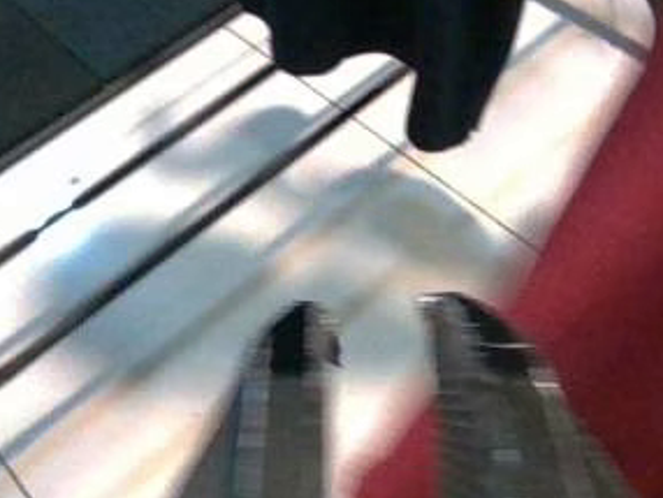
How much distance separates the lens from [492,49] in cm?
74.4

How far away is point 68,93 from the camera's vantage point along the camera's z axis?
45.28 inches

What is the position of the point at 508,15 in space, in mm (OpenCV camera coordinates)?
(137, -181, 719)

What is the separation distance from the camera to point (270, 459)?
0.266 feet

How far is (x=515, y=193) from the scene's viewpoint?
1.03 m

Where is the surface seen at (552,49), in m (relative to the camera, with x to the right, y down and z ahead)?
(0.276, -0.249, 1.165)

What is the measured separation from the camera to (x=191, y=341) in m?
0.95

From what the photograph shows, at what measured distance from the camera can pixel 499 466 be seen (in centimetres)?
8.1

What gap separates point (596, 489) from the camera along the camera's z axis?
8.1 cm

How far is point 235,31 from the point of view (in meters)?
1.20

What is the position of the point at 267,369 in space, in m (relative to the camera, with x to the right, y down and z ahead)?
(-0.006, 0.011, 0.091)

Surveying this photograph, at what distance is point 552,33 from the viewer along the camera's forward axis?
46.57 inches
